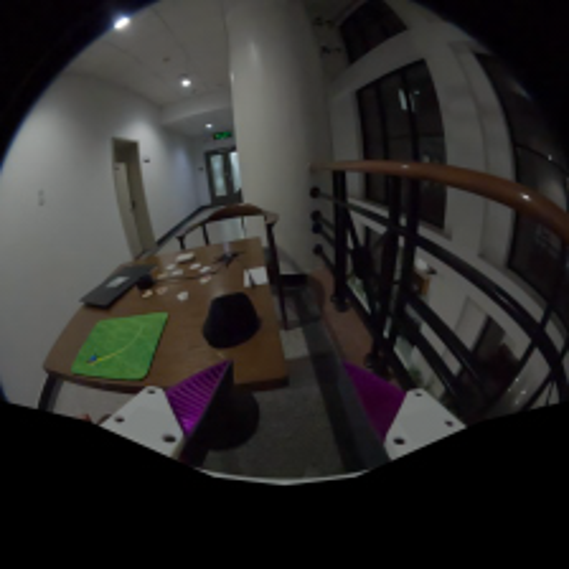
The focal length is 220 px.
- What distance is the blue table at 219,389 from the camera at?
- No blue table visible.
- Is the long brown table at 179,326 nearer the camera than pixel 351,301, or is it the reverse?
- The long brown table at 179,326.
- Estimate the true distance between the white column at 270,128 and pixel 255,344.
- 158.2 cm.
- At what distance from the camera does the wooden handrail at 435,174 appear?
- 33.3 cm.
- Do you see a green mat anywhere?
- Yes.
